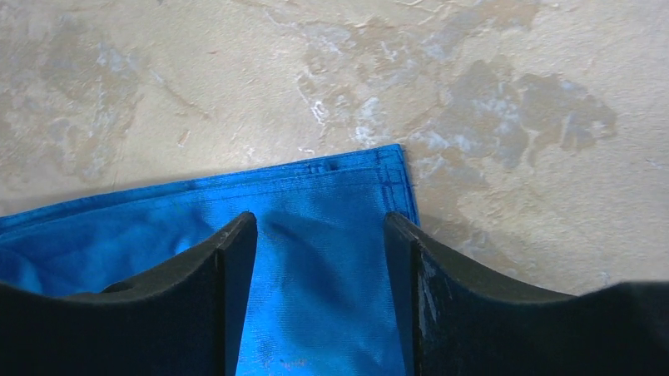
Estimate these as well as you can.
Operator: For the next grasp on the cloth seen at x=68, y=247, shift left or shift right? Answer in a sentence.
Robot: To line up with the cloth seen at x=68, y=247, the gripper must shift left.
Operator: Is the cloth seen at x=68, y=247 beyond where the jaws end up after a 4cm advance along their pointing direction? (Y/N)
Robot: N
